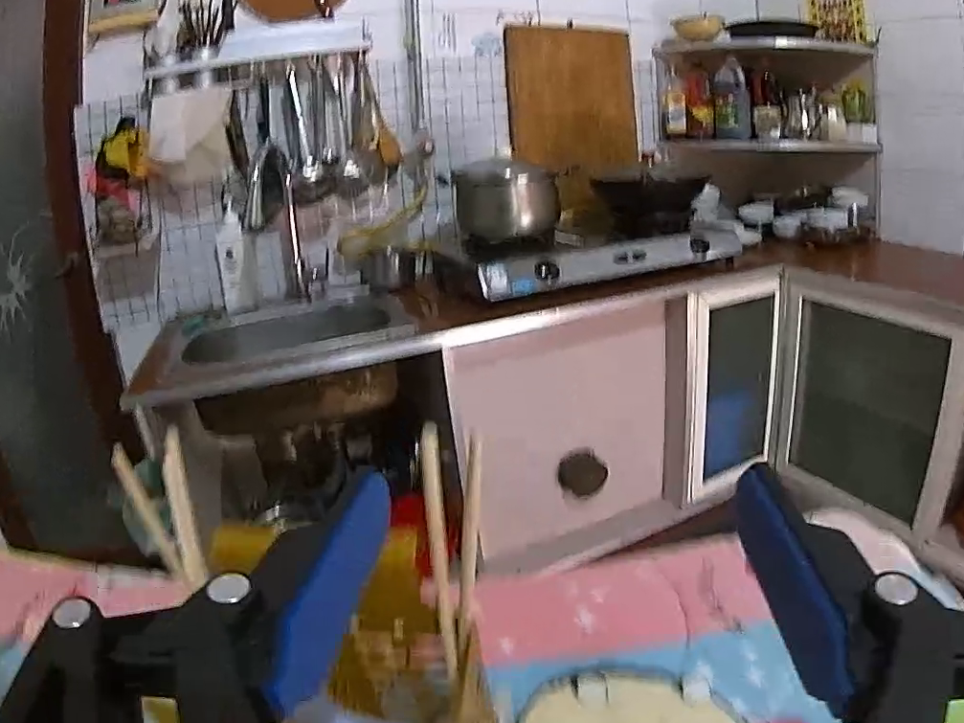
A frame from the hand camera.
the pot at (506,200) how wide 0.23 m
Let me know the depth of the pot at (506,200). 1.27 m
